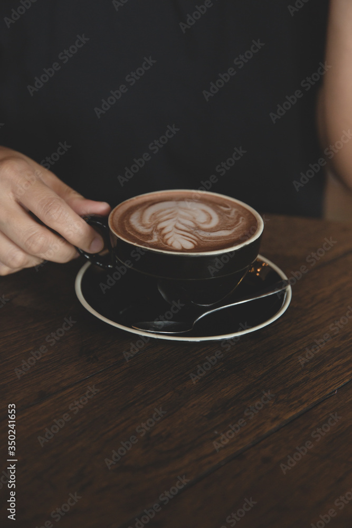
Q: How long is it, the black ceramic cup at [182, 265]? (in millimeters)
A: 120 mm
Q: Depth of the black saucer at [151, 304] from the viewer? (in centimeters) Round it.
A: 47 cm
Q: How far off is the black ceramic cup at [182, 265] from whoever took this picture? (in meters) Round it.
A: 0.43 m
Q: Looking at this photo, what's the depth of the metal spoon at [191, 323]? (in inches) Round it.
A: 17 in
